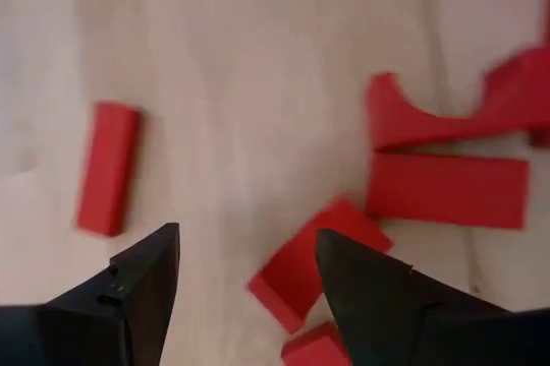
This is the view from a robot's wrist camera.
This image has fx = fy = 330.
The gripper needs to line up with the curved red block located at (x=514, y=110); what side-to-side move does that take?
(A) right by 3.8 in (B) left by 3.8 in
(A) right by 3.8 in
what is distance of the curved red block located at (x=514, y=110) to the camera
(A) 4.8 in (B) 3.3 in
(A) 4.8 in
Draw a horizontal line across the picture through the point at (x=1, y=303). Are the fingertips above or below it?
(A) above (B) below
(A) above
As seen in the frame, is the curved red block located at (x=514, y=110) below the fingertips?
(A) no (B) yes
(A) no
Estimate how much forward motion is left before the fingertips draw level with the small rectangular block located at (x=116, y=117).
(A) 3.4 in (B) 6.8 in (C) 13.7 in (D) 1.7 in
(A) 3.4 in
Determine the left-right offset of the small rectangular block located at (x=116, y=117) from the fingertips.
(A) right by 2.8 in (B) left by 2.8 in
(B) left by 2.8 in
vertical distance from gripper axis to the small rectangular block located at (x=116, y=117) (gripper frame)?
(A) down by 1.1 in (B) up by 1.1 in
(B) up by 1.1 in
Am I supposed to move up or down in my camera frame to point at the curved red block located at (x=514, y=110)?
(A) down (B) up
(B) up
